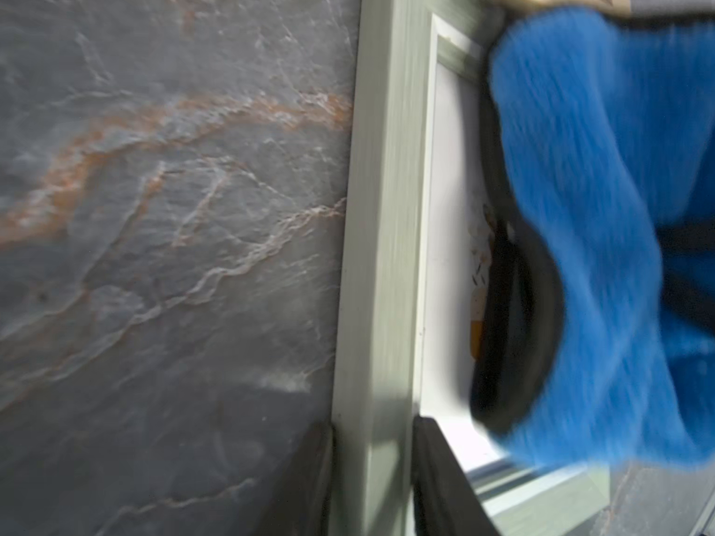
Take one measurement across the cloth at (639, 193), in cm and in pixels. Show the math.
Real span ≈ 13.8 cm
Edges: (639, 14), (639, 459)
Apparent span = 459 - 14 = 445 px
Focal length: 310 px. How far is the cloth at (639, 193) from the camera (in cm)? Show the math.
Depth = focal length * real span / apparent span = 310 * 13.8 / 445 = 9.6 cm
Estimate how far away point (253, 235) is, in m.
0.082
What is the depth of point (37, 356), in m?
0.062
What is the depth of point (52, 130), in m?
0.064
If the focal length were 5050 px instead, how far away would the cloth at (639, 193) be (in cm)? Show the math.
Depth = focal length * real span / apparent span = 5050 * 13.8 / 445 = 156.6 cm
